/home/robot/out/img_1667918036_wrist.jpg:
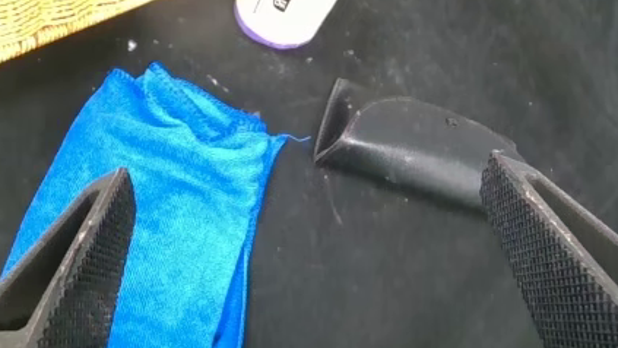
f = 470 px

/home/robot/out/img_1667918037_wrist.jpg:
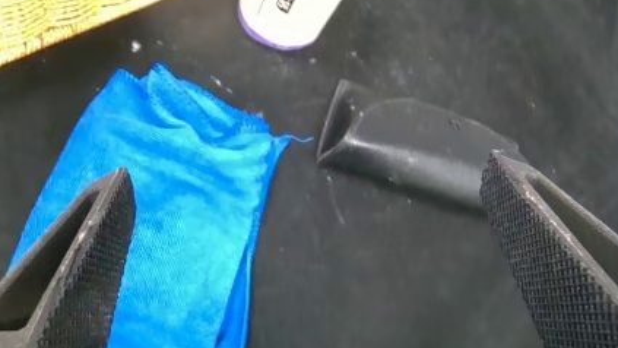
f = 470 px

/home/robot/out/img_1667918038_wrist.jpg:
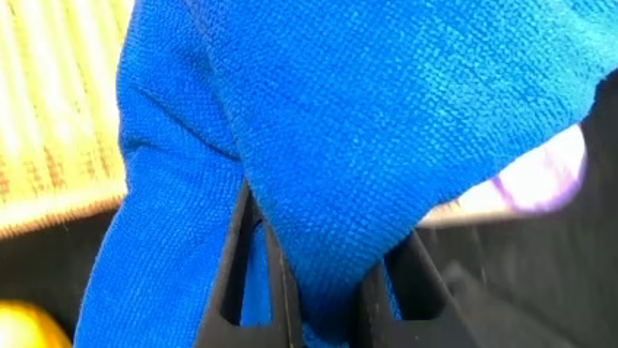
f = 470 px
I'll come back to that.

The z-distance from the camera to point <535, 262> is 15.5 in.
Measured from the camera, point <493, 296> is 14.2 in away.
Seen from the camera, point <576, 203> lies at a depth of 16.6 in.
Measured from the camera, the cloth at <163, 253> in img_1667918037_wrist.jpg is 9.3 in away.
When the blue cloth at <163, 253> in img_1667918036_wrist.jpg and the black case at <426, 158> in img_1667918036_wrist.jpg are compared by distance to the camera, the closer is the blue cloth.
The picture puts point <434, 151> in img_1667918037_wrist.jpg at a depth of 12.6 in.
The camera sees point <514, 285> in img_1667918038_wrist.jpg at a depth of 15.0 in.
